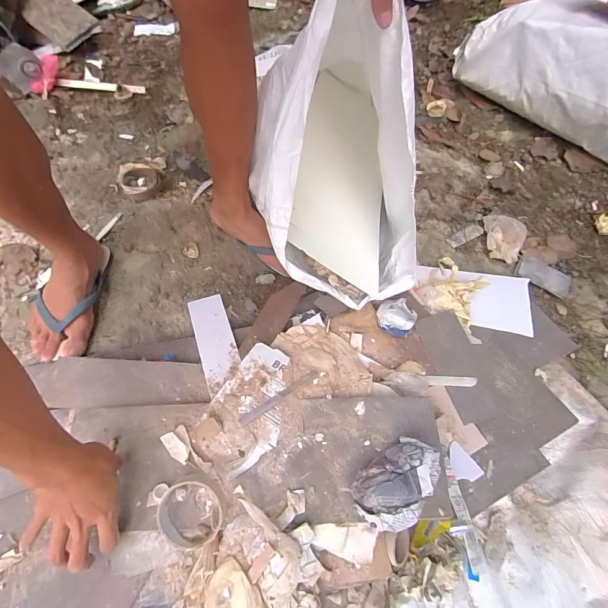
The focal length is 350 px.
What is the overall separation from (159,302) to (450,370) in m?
0.563

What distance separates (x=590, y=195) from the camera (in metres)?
0.939

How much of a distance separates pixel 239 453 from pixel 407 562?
10.84 inches

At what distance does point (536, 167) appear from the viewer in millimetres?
999

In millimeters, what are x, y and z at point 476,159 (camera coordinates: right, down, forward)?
(487, -408, 994)

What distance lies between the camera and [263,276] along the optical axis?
74.5 centimetres

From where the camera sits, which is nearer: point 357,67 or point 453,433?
point 453,433

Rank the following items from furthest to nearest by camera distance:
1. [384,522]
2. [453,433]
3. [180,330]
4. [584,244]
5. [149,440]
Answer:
[584,244] > [180,330] > [453,433] > [149,440] > [384,522]

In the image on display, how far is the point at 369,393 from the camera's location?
0.566 m

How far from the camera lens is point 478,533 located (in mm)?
517

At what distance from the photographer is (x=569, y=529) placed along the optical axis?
49.6 centimetres

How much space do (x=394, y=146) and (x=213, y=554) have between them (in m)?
0.621

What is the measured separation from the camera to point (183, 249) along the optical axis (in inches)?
30.11

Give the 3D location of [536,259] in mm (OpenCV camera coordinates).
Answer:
(528, -101, 800)

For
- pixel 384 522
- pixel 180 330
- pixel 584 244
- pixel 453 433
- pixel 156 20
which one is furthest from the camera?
pixel 156 20

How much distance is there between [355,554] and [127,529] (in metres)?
0.306

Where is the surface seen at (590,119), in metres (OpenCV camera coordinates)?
(0.737, -0.474, 0.904)

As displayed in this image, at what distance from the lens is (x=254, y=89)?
1.735ft

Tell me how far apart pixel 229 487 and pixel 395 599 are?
0.273 metres

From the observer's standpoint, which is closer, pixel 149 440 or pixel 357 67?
pixel 149 440

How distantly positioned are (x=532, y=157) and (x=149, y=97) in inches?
44.71

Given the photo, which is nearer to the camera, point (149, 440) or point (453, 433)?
point (149, 440)

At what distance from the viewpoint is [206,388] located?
57.2cm
